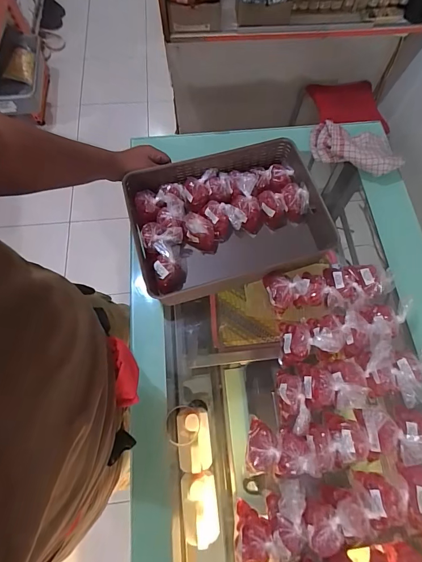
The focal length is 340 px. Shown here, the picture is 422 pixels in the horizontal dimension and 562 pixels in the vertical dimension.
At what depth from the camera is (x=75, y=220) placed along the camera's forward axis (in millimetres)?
1627

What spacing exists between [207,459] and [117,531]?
897mm

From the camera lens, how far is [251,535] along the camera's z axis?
19.03 inches

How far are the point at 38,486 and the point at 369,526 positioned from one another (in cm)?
44.3

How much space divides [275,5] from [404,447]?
1255 mm

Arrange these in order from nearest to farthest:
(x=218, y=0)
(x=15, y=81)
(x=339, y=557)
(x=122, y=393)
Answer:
(x=122, y=393)
(x=339, y=557)
(x=218, y=0)
(x=15, y=81)

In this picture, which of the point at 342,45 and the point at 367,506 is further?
the point at 342,45

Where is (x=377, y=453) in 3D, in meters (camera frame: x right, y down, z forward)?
(0.257, 0.260, 0.532)

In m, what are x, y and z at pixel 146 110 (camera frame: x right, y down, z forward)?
(-0.363, -0.977, 1.830)

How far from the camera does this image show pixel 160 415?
0.579 metres

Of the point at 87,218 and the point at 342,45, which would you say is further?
the point at 87,218

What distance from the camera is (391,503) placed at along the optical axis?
48.9 centimetres

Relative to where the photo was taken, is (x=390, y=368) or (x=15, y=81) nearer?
(x=390, y=368)

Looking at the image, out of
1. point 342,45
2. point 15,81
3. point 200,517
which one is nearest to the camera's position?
point 200,517

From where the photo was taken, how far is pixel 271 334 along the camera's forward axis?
2.631 feet

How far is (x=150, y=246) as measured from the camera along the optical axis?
2.014ft

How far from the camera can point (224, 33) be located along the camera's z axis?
1.049 metres

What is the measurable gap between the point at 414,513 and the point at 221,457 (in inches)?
19.69

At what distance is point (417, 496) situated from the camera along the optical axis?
0.502 meters

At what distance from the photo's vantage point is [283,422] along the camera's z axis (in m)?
0.560

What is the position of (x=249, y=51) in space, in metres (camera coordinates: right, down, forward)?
(0.146, -0.854, 1.153)

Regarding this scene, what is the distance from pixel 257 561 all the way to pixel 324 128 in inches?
29.56

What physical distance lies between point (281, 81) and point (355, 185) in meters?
0.793
